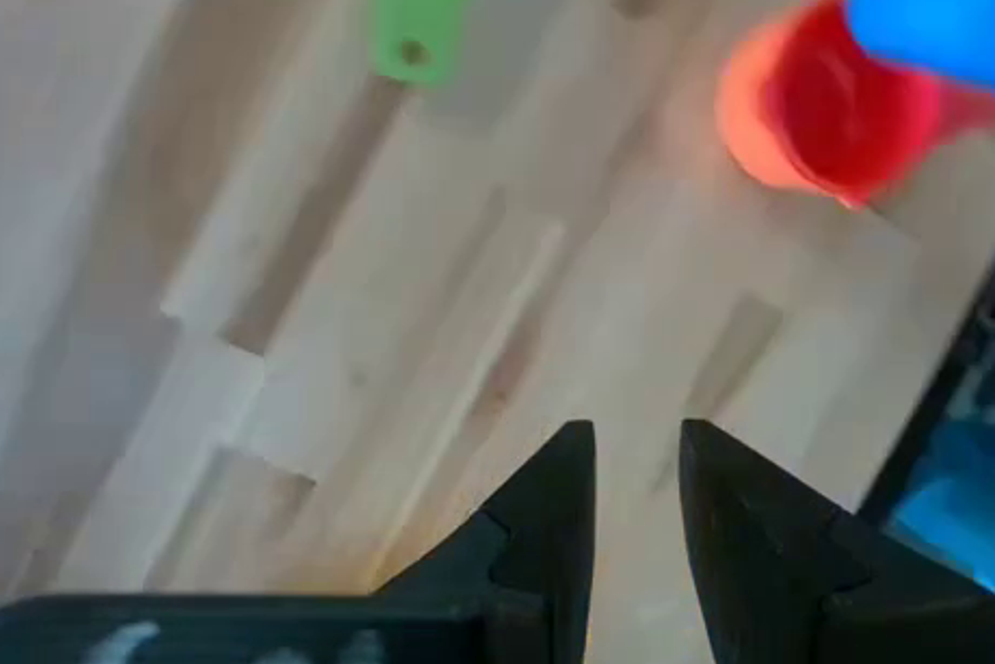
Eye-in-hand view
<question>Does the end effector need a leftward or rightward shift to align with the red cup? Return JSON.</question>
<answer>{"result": "right"}</answer>
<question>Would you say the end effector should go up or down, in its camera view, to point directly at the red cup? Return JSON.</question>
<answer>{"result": "up"}</answer>
